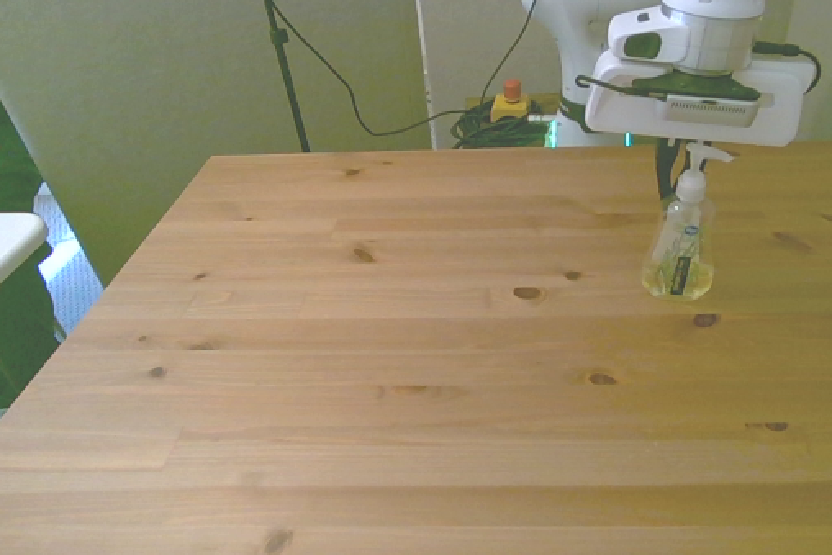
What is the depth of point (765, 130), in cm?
59.5
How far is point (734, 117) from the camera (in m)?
0.59
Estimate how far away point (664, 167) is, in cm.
63.6
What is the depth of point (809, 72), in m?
0.58
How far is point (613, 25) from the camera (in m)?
0.59
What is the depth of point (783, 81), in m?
0.57
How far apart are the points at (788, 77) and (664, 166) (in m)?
0.14
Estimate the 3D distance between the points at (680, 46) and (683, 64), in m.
0.02
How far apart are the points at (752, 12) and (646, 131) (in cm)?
14.0
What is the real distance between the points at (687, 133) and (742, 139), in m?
0.05
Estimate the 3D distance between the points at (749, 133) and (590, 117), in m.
0.15
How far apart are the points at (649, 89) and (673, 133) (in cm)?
5.0
